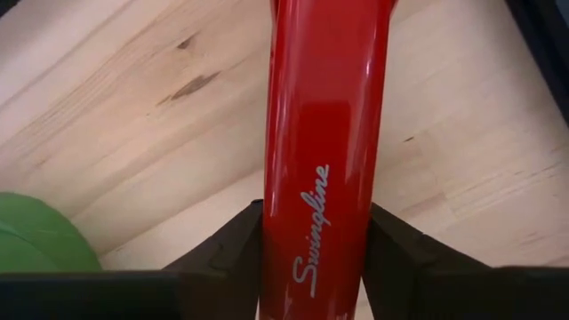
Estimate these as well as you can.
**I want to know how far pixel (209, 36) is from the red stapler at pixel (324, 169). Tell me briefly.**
Just about 10.2 cm.

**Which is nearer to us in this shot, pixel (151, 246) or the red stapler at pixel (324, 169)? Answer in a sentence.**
The red stapler at pixel (324, 169) is closer.

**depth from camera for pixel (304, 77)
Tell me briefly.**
Maybe 7.8 cm.

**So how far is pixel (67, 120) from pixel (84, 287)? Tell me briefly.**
About 16.4 cm.

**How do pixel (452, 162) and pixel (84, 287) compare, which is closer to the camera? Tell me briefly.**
pixel (84, 287)

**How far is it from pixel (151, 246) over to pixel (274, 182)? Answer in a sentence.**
I get 11.9 cm.

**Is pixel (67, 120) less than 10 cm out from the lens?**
No

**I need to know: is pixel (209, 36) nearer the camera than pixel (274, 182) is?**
No

